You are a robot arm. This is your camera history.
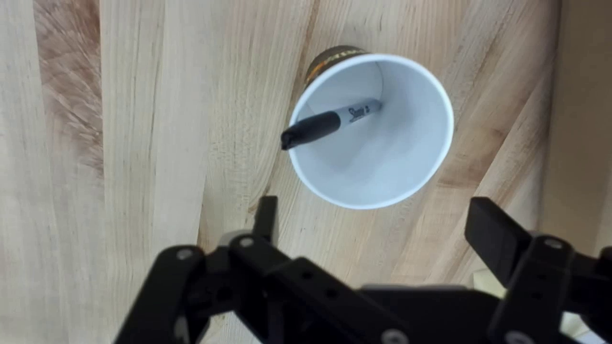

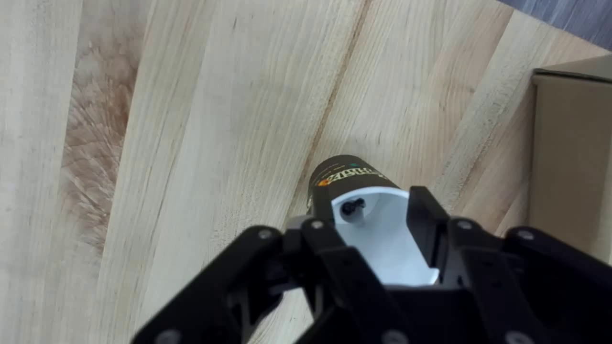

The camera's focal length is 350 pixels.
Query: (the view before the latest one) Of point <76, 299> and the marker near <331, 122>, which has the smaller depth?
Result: the marker near <331, 122>
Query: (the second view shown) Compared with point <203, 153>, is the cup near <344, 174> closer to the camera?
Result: yes
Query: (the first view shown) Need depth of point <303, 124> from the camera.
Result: 176 mm
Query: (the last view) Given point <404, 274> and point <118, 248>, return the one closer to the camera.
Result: point <404, 274>
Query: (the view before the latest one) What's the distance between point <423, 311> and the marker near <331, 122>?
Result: 123 mm
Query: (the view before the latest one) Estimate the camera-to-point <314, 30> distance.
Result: 260 mm
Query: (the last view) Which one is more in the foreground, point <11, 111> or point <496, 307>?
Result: point <496, 307>
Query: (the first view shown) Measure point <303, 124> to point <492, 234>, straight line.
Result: 97 mm
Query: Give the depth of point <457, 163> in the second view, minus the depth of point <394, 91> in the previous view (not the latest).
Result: 55 mm
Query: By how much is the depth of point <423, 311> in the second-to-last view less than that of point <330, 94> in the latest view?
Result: 190 mm
